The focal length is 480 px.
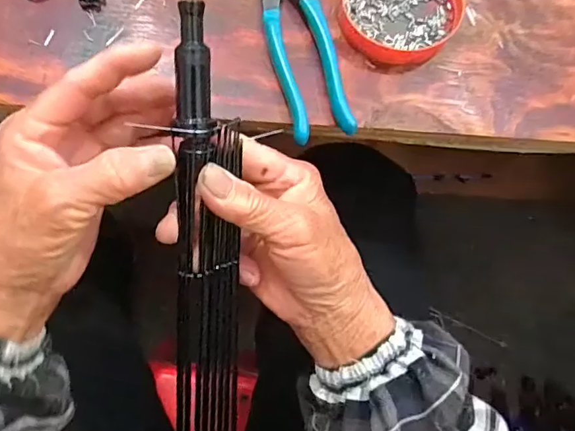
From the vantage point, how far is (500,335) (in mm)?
1100

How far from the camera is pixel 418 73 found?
342mm

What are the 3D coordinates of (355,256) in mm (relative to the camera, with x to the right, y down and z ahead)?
(36, 22, 279)

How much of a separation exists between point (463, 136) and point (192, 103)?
0.192 metres

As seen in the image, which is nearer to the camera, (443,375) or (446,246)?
(443,375)

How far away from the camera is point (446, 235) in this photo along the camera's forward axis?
1.174 metres

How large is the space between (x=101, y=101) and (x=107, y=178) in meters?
0.061

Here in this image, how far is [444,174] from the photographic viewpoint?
117.2cm

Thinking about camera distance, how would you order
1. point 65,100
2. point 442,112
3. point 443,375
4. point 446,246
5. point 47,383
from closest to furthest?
point 65,100
point 47,383
point 443,375
point 442,112
point 446,246

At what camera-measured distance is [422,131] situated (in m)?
0.331

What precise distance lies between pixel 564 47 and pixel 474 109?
0.280ft

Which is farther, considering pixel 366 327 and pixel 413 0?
pixel 413 0

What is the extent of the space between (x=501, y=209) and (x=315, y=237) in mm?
1000

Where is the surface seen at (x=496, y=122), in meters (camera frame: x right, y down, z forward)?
(0.135, -0.063, 0.342)

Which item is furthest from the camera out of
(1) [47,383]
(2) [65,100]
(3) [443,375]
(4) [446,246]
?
(4) [446,246]

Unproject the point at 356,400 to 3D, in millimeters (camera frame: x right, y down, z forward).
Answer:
(35, 99, 273)

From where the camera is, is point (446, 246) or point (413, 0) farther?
point (446, 246)

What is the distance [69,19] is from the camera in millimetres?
326

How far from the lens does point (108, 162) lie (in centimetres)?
21.9

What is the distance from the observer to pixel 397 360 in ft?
0.903

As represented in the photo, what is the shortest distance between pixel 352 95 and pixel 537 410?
94.4 centimetres

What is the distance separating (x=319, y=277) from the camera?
26.3cm

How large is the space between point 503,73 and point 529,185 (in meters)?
0.913
